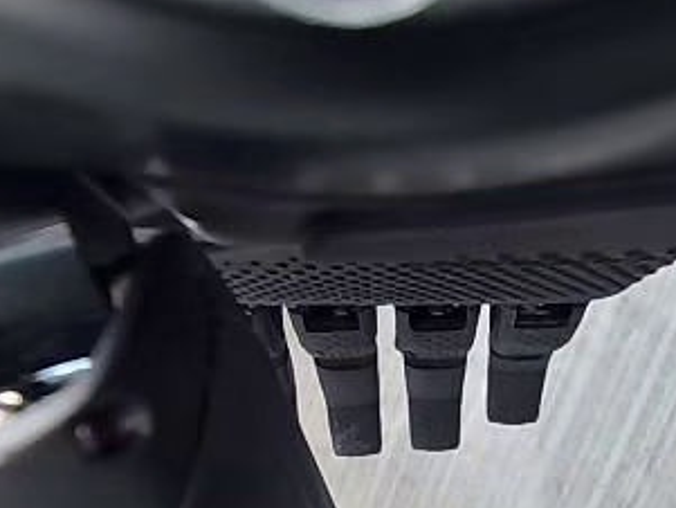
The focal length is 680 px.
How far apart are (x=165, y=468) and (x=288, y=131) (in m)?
0.028

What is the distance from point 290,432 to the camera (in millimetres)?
66

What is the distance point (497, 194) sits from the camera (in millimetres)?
66

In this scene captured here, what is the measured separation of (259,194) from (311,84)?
0.45 inches

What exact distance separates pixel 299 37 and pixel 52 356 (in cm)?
3.2

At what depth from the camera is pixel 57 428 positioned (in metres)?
0.048

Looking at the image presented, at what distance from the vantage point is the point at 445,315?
14.2cm

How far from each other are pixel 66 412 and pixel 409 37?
0.120ft

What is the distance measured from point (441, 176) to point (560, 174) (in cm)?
1.1

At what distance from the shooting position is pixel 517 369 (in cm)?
15.8

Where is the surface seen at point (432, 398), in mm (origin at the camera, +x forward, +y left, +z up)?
(172, -24, -38)

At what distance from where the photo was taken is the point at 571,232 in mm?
71

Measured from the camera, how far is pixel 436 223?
0.224ft

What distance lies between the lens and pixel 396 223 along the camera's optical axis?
2.68 inches

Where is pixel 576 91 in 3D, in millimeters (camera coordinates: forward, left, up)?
(56, -19, 13)

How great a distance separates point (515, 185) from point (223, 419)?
0.111 feet

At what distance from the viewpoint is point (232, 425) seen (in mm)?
59

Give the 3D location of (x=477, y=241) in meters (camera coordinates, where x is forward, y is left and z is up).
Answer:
(0.074, -0.015, 0.001)
